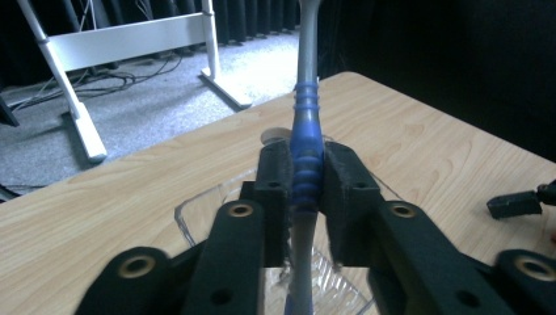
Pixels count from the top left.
1. Quick check: width of the ribbed blue grip at column 306, row 145?
12mm
2. The ribbed blue grip at column 306, row 145 — depth?
102mm
